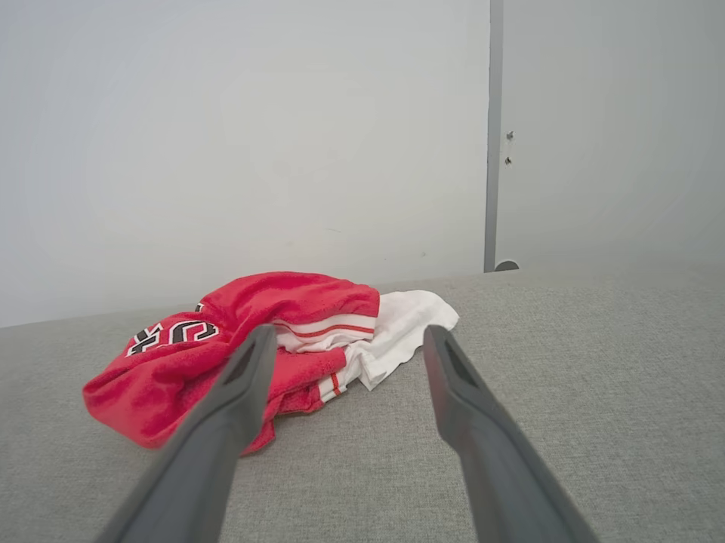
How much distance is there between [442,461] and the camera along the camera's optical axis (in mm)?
218

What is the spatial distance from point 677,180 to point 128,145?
2.898ft

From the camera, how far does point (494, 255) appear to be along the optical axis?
0.679 metres

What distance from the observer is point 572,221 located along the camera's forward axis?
661mm

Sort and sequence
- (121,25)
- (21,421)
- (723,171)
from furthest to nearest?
(723,171) > (121,25) > (21,421)

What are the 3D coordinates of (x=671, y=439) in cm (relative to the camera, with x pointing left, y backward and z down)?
(-17.6, -21.5, 9.6)

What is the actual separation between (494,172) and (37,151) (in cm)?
72.7

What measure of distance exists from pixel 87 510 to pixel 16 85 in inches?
24.79

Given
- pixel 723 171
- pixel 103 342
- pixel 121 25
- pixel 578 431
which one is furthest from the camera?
pixel 723 171

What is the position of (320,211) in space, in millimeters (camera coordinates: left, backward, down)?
(67, -601, -96)

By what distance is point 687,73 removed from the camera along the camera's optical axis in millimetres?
559

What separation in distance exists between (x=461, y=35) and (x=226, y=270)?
504 millimetres

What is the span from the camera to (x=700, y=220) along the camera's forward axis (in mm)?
654

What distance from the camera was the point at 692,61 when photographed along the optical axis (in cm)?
55.2

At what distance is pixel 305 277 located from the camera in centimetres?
31.6

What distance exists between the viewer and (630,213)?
65.3 centimetres

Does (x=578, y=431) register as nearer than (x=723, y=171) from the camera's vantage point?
Yes

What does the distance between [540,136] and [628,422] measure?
0.499 metres

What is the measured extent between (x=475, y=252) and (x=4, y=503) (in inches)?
24.01

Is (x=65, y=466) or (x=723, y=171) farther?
(x=723, y=171)

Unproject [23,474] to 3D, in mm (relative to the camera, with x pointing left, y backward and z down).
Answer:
(233, -240, 140)

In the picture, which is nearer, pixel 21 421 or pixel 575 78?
pixel 21 421

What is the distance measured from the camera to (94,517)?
209mm
